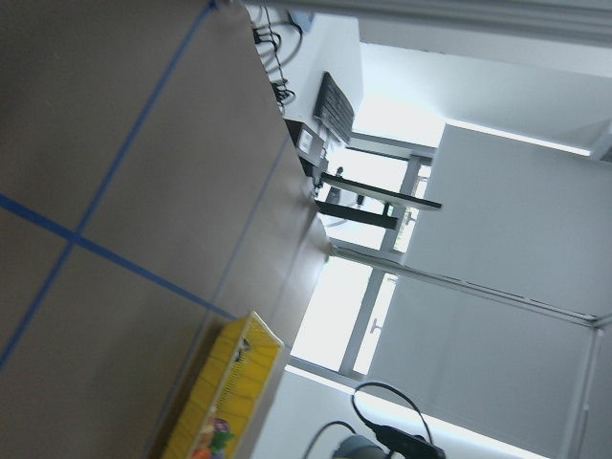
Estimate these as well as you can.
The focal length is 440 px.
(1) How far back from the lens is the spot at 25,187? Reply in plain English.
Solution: It's 46.7 centimeters away.
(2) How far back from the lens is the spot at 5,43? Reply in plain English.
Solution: It's 40.3 centimeters away.
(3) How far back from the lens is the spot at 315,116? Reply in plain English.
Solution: It's 162.7 centimeters away.
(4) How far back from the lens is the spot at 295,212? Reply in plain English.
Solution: It's 123.9 centimeters away.
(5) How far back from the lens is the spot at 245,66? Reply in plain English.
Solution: It's 80.9 centimeters away.
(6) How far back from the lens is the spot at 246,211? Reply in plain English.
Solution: It's 95.9 centimeters away.
